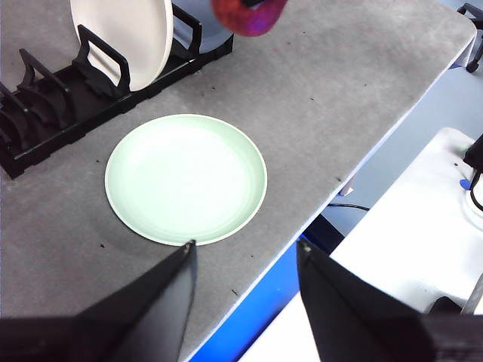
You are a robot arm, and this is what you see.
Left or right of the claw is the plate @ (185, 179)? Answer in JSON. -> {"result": "left"}
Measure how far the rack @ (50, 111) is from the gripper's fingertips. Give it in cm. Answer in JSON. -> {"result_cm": 43.4}
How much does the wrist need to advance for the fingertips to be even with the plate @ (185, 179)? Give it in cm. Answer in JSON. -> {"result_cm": 30.4}
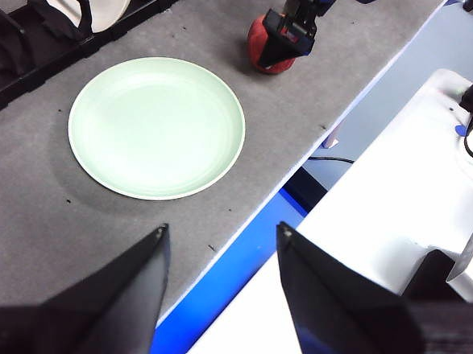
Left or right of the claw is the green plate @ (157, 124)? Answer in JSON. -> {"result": "left"}
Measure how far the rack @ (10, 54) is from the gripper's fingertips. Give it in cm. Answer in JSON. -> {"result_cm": 42.9}
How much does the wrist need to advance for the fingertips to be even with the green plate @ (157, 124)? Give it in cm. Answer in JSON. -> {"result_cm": 31.5}
